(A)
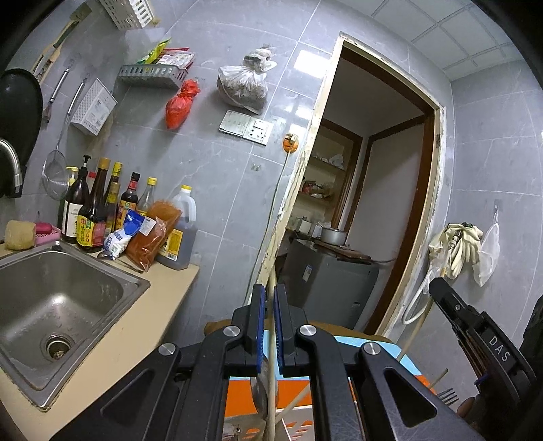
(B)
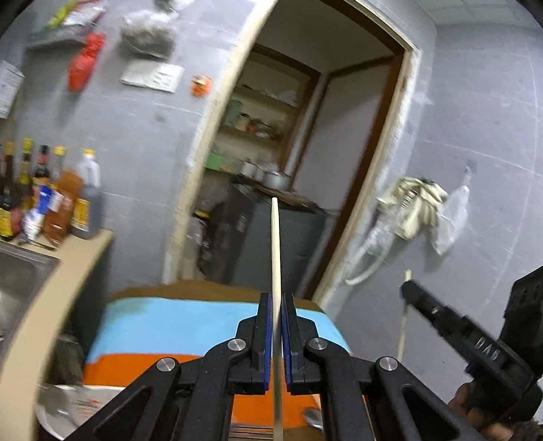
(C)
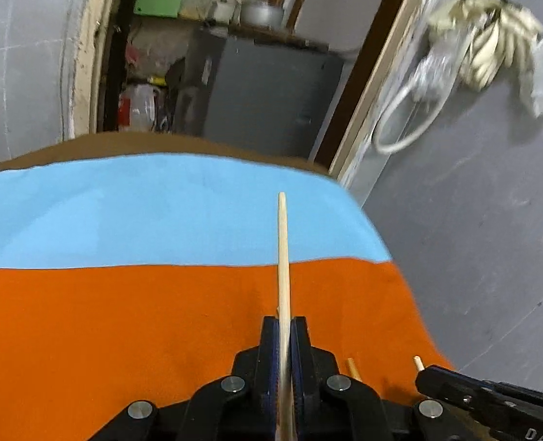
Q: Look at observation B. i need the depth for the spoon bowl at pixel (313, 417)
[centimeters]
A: 26.6 cm
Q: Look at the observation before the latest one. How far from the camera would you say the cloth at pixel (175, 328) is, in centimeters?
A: 36.2 cm
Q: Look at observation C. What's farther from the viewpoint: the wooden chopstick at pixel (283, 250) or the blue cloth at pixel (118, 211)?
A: The blue cloth
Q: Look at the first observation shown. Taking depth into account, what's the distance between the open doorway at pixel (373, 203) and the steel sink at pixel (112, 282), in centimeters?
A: 178.0 cm
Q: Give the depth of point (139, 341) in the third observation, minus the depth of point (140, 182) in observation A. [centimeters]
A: -45.1 cm
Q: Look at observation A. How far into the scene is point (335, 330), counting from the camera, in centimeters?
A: 49.4 cm
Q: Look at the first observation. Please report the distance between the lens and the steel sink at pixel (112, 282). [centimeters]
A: 37.4 cm
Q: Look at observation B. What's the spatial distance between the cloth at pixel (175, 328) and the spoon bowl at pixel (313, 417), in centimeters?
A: 29.3 cm
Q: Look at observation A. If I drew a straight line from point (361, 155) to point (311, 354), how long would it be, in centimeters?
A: 225.4 cm
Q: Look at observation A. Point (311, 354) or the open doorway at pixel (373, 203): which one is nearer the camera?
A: Point (311, 354)
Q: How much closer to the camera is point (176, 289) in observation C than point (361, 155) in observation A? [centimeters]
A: 170.5 cm
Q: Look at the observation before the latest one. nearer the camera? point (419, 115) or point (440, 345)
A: Point (440, 345)
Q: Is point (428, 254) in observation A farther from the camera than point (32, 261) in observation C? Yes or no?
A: Yes
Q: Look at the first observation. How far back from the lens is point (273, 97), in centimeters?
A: 63.0 cm
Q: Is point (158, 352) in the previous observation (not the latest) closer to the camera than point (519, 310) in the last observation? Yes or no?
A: Yes
